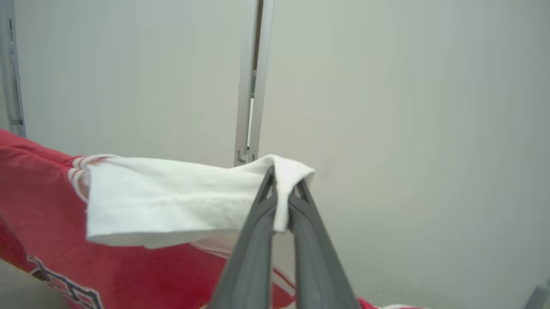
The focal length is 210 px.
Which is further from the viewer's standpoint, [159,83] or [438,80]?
[159,83]

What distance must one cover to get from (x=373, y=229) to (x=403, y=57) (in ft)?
1.622

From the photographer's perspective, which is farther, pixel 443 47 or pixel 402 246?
pixel 402 246

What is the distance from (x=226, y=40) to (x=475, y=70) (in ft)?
2.204

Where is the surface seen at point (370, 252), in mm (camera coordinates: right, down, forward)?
(302, 308, 661)

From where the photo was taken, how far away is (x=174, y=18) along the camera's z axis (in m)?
0.641

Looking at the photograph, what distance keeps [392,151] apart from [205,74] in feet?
1.976

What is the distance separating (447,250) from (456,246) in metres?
0.027

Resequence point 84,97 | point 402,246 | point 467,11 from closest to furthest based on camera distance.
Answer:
point 467,11, point 402,246, point 84,97

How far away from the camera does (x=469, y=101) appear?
53.2cm

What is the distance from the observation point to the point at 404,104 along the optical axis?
56.3 cm

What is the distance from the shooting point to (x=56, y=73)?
2.473 feet

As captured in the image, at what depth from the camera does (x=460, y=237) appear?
23.78 inches

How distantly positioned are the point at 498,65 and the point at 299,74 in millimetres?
497

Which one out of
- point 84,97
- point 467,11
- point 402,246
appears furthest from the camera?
point 84,97

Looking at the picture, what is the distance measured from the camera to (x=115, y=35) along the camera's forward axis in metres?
0.685

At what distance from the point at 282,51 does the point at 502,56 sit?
552 millimetres

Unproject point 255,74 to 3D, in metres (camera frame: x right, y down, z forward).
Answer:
(-0.056, -0.233, 0.622)

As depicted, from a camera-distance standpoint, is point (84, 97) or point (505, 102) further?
point (84, 97)

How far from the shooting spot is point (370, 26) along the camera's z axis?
544 millimetres

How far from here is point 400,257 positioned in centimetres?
64.6

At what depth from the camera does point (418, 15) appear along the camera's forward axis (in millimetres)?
518

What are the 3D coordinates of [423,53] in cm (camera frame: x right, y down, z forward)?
(38.1, -26.0, 53.2)
